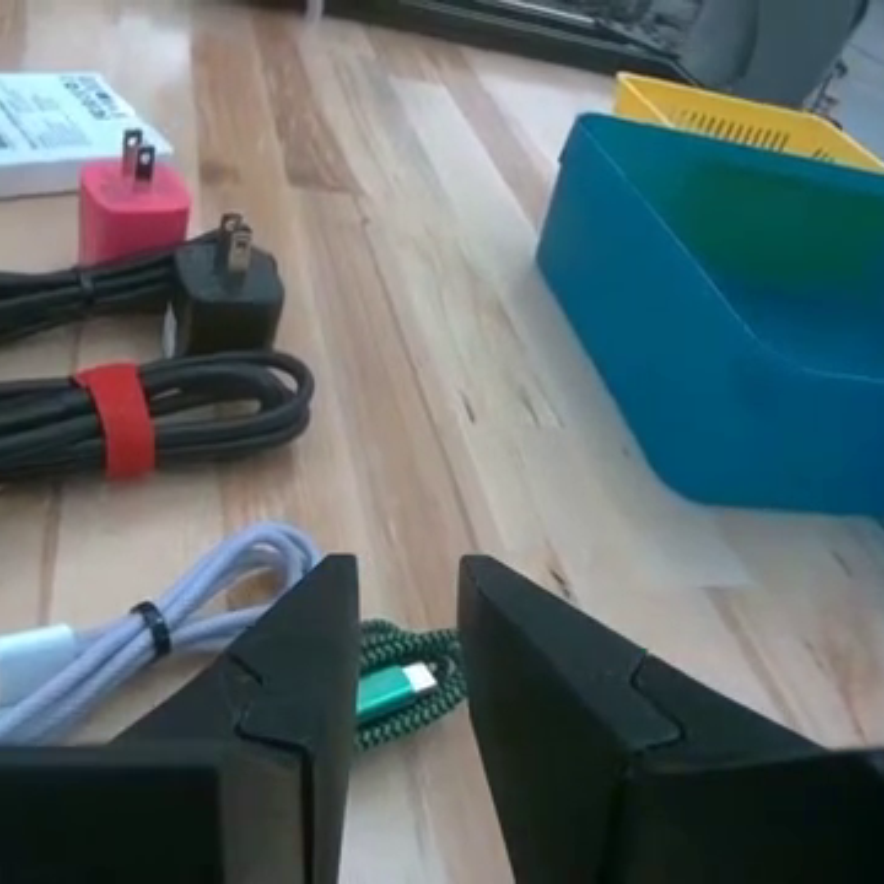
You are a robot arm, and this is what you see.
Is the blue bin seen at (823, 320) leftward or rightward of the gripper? The blue bin seen at (823, 320)? right.
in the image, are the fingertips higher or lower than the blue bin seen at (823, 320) In the image, the fingertips appear lower than the blue bin seen at (823, 320).
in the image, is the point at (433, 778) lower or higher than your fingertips In the image, the point at (433, 778) appears lower than the fingertips.
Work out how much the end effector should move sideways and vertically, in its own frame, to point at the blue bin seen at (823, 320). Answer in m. Shift 0.248 meters to the right and 0.029 meters down.
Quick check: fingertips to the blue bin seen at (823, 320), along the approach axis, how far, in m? Something like 0.323 meters.
